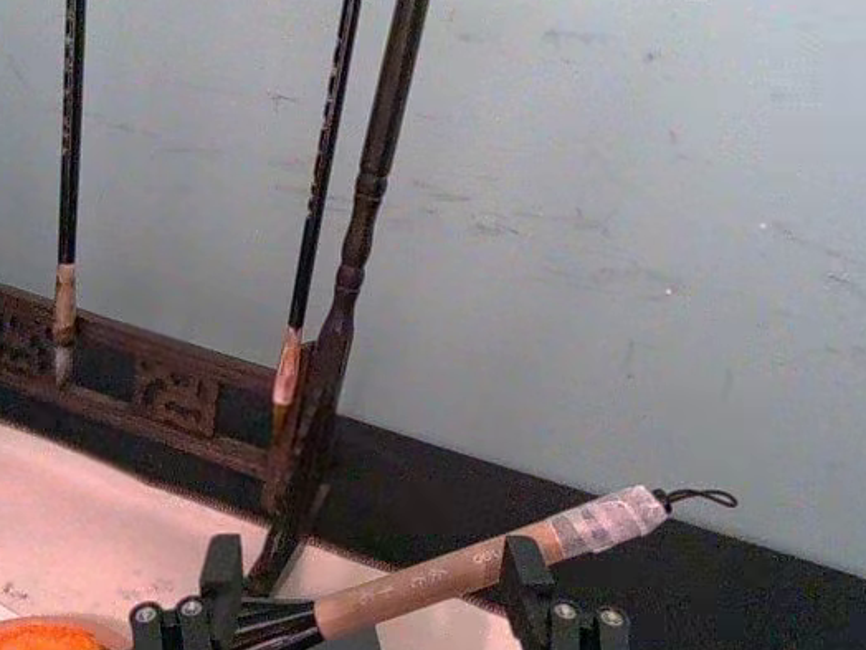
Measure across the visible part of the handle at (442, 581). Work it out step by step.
Actual size ≈ 11.4 cm
Edge pixels: (320, 625), (660, 503)
Size in the image = √((660 − 320)² + (625 − 503)²) = 361 px
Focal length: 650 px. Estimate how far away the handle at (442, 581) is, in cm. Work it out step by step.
Distance from the camera = focal length × actual size / size in the image = 650 × 11.4 / 361 = 20.5 cm
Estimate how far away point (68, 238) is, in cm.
31.3
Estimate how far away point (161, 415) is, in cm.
34.5
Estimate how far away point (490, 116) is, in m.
0.413
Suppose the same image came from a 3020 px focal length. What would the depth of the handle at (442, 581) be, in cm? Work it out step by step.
Distance from the camera = focal length × actual size / size in the image = 3020 × 11.4 / 361 = 95.4 cm
